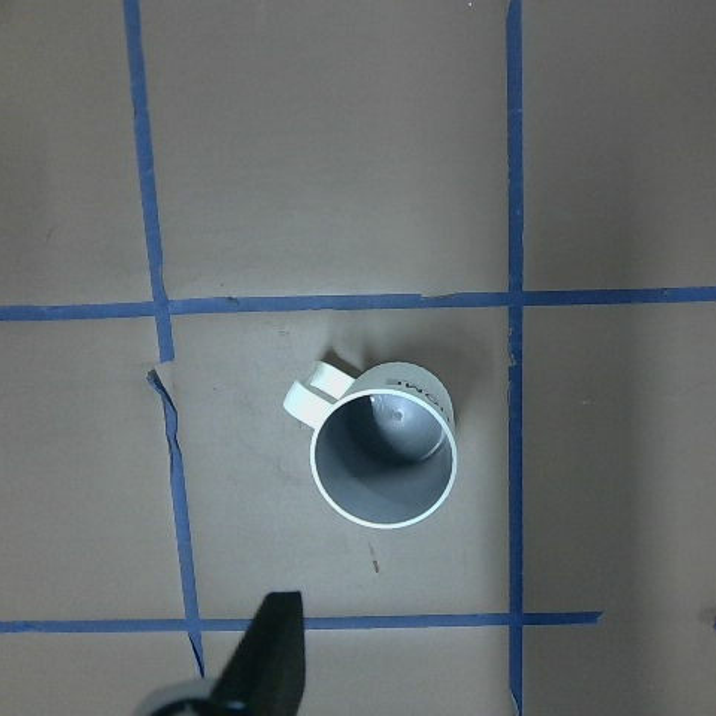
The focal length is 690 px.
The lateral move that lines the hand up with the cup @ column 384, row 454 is 2.6 inches to the left.
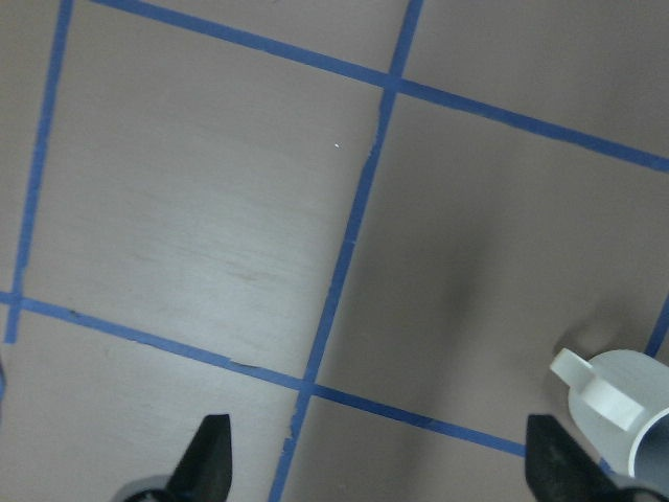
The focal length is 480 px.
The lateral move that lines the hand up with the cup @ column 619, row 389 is 6.6 inches to the right.
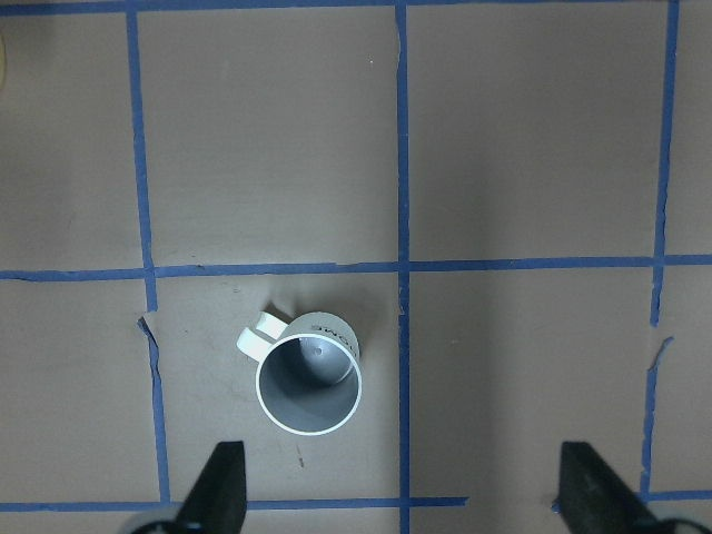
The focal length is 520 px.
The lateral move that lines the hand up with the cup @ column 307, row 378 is 2.5 inches to the left.
